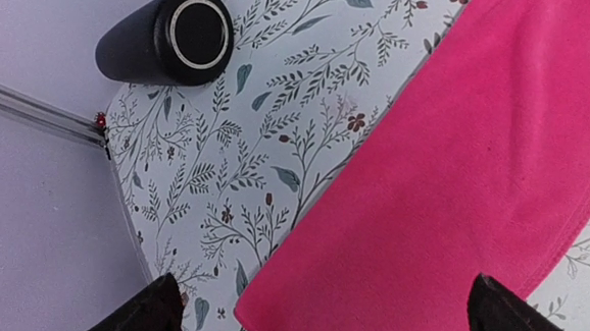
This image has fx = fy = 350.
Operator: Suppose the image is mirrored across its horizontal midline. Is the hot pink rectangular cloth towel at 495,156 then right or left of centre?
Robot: right
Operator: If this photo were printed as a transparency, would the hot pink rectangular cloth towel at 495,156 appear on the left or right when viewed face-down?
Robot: left
